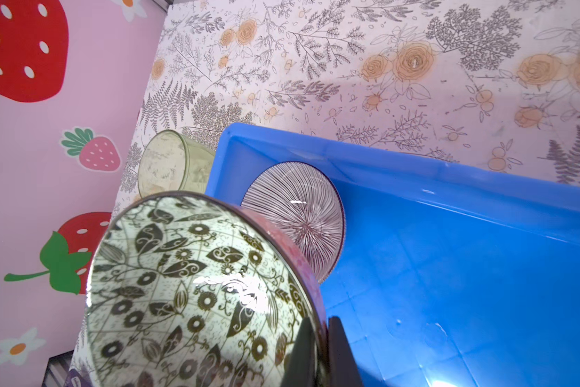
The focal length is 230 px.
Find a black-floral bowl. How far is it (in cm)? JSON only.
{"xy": [187, 295], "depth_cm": 13.3}
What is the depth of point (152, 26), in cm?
50.0
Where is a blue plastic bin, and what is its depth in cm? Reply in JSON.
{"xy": [498, 284], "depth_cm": 19.0}
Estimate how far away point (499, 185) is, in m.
0.122
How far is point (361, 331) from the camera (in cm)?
23.0
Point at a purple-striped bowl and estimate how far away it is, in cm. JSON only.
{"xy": [299, 218], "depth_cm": 24.1}
